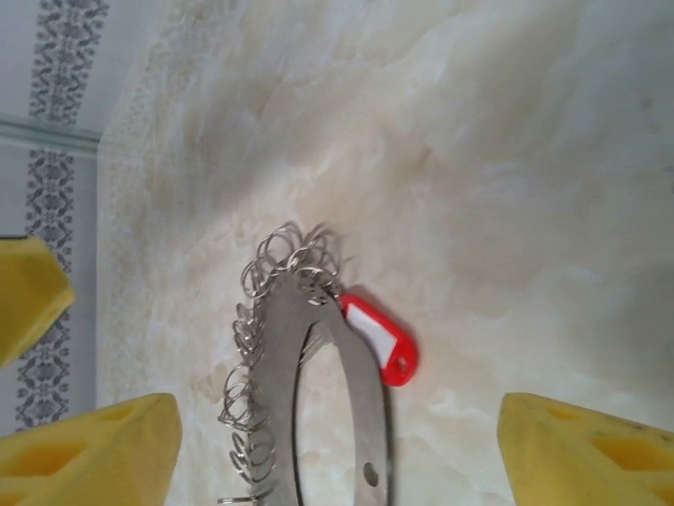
(1) Can you see whether the surface at (x=34, y=259) or the surface at (x=284, y=483) is farther from the camera?
Solution: surface at (x=284, y=483)
(2) I'm checking: the surface at (x=240, y=439) further than 5in from the camera? True or false?
Solution: True.
(3) In three-dimensional space, how far apart are the surface at (x=437, y=376) and the red key near (x=381, y=346) (inches)?
Solution: 1.1
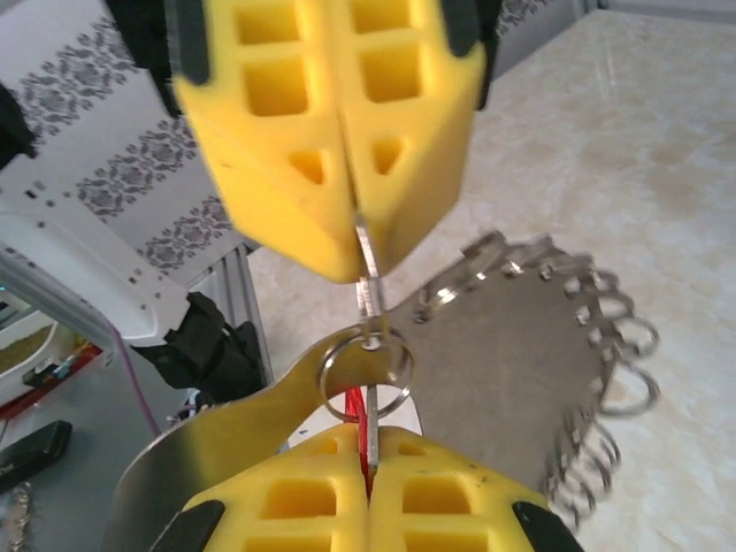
(4) Can you see whether the surface at (x=283, y=100) or the surface at (x=644, y=107) is farther from the camera?
Solution: surface at (x=644, y=107)
(5) I'm checking: the surface at (x=29, y=223) further than 20in from the camera? True or false?
Solution: False.
(6) In three-dimensional space, how far apart are the surface at (x=283, y=100) and the surface at (x=52, y=432) (inches)?
Solution: 30.7
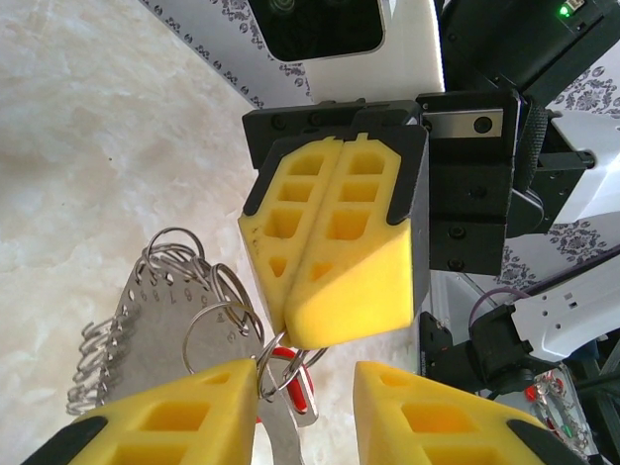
(7) Can you see whether the surface at (x=362, y=276) or the surface at (x=487, y=316) is farther from the camera?
Solution: surface at (x=487, y=316)
(8) I'm checking: the surface at (x=183, y=32) further than 50in from the camera? True or false?
Solution: False.
(9) In three-dimensional space, how far apart are the surface at (x=183, y=32) and the surface at (x=362, y=276) (inches)?
Solution: 26.6
